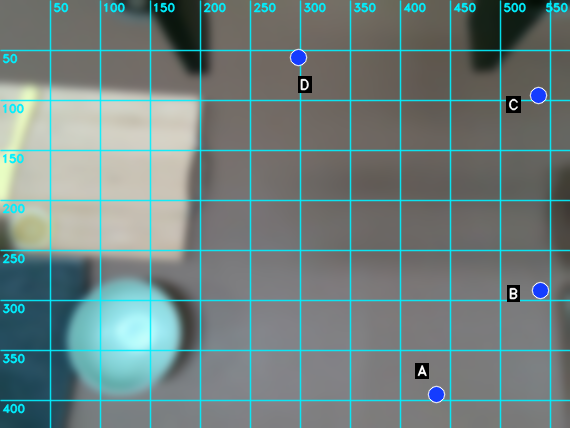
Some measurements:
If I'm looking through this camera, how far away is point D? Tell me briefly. It's about 668 millimeters away.
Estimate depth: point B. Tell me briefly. Roughly 582 millimeters.
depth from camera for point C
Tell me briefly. 648 millimeters or so.
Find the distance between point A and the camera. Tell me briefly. About 554 millimeters from the camera.
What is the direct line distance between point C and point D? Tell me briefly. Roughly 364 millimeters in a straight line.
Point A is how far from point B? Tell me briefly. I'd say 202 millimeters.
